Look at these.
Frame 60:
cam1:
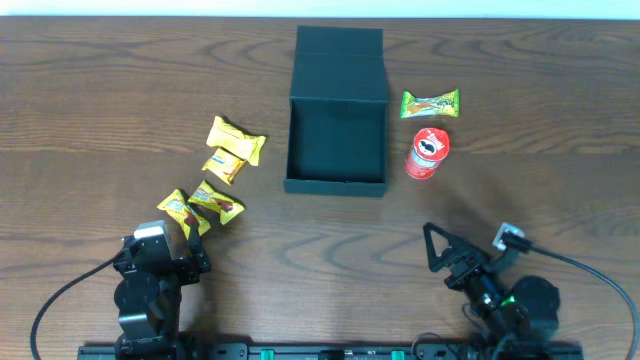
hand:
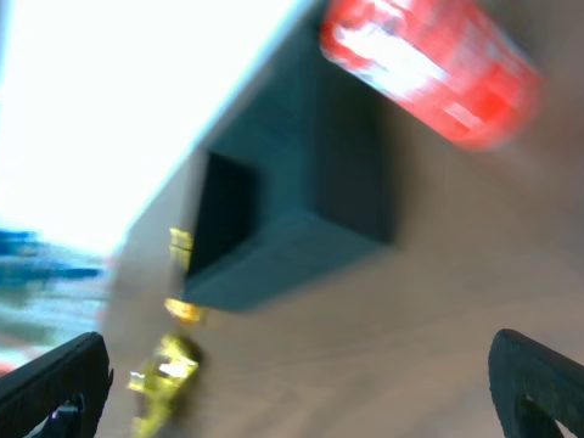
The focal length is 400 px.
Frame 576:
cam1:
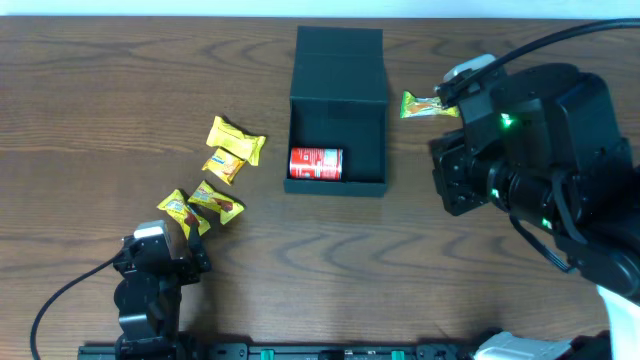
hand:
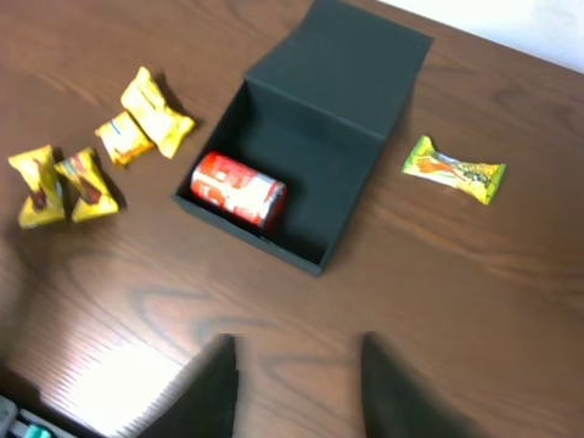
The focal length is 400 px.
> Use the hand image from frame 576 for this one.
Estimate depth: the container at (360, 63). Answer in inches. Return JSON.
{"answer_in": 23.0}
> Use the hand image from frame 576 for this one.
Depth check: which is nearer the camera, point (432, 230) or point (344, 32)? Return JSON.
{"answer": "point (432, 230)"}
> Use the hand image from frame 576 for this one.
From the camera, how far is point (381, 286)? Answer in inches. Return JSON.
{"answer_in": 20.3}
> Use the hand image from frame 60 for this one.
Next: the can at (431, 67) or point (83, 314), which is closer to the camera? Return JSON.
{"answer": "can at (431, 67)"}
